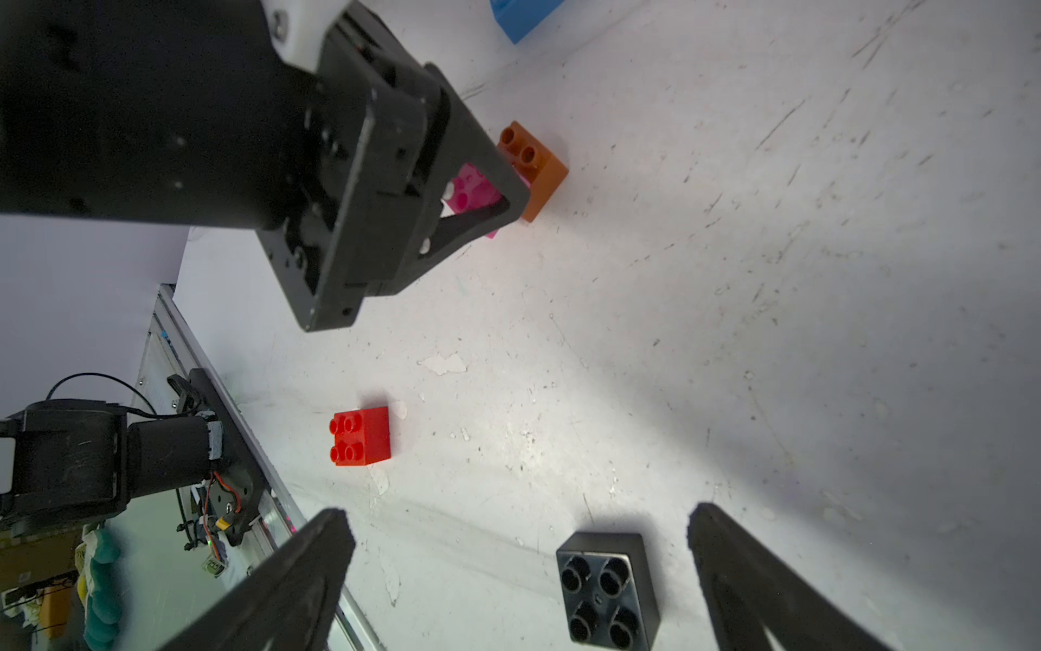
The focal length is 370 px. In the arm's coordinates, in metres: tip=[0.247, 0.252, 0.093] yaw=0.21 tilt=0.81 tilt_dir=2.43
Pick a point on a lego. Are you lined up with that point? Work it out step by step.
Lego: at (359, 428)
Where the gripper would land if it went straight down: (612, 467)
Offset right in the image ≈ -0.155 m
Offset up in the image ≈ 0.006 m
Image right, in the arm's axes = (cos(yaw), sin(yaw)) = (cos(0.21), sin(0.21)) = (0.978, 0.208)
Image up, in the arm's axes = (-sin(yaw), cos(yaw)) = (-0.208, 0.978)
Move = offset right × image right + offset up × image up = -0.155 × (0.978, 0.208) + 0.006 × (-0.208, 0.978) = (-0.153, -0.026) m
Goal = tip + move = (0.247, 0.252) + (-0.153, -0.026) = (0.094, 0.226) m
Length of the move = √((-0.153)² + (-0.026)²) = 0.155 m
Lined up (within 0.02 m)? 0.155 ≥ 0.02, so no
